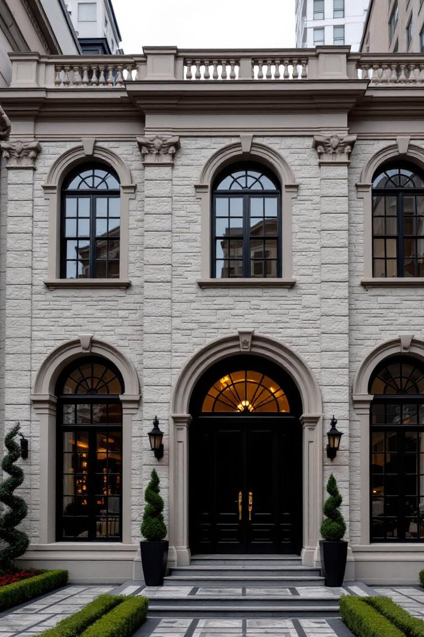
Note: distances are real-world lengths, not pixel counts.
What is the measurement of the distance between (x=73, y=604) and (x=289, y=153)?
10882mm

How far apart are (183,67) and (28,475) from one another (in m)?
10.2

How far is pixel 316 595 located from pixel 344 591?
0.80 meters

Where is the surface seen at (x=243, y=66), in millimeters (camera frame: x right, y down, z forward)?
(730, -5915, 19561)

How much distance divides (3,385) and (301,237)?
7.68 meters

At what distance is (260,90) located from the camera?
19.2 m

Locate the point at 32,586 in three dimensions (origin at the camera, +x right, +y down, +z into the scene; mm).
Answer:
(-3530, 5277, 16390)

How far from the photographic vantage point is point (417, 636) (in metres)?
11.2

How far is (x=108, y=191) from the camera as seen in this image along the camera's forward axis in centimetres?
1987

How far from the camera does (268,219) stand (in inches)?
769

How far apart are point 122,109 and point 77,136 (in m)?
1.26

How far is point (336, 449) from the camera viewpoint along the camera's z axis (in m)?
18.1

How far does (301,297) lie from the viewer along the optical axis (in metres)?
18.9

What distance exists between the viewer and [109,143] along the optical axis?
1985cm

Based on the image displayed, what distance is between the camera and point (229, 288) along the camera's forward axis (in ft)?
62.1

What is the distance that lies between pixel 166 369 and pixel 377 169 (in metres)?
6.84

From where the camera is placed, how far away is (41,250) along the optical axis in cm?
1956

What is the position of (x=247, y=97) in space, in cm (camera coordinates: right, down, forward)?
(82, -511, 1930)
